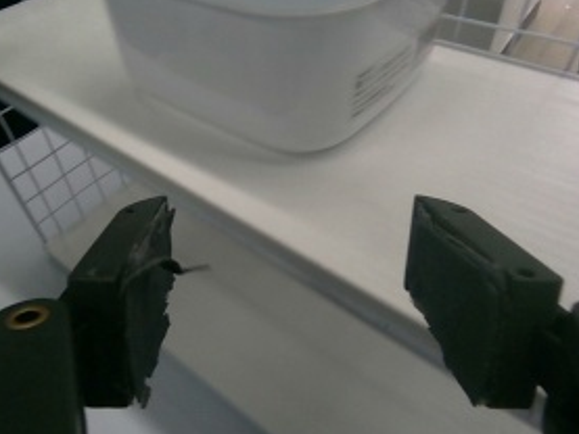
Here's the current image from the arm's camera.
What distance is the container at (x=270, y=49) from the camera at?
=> 13.3 centimetres
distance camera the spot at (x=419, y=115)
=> 18.7 centimetres
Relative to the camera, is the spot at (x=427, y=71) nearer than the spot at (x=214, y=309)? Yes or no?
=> Yes
